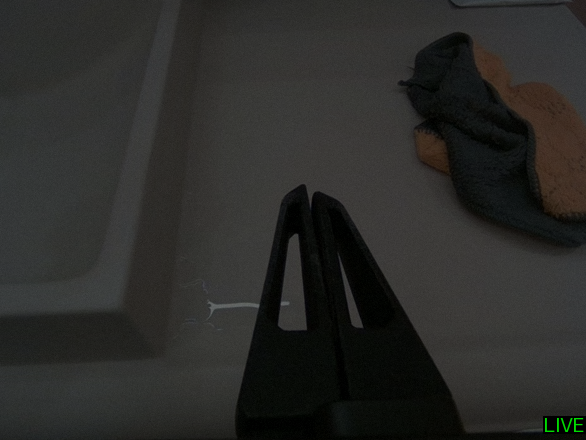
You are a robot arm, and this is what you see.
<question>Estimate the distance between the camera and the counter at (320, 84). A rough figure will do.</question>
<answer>33 cm.</answer>
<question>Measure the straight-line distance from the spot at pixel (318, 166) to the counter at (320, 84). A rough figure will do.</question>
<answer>9 cm.</answer>
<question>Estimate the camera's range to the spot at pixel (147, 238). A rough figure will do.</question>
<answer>21 cm.</answer>
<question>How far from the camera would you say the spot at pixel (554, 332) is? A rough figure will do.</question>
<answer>23 cm.</answer>
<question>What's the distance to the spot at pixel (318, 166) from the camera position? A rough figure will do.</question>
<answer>29 cm.</answer>
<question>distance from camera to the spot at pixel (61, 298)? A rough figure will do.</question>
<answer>18 cm.</answer>
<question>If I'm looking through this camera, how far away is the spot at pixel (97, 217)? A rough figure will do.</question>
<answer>28 cm.</answer>
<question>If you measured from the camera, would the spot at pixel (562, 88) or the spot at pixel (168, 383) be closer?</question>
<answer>The spot at pixel (168, 383).</answer>
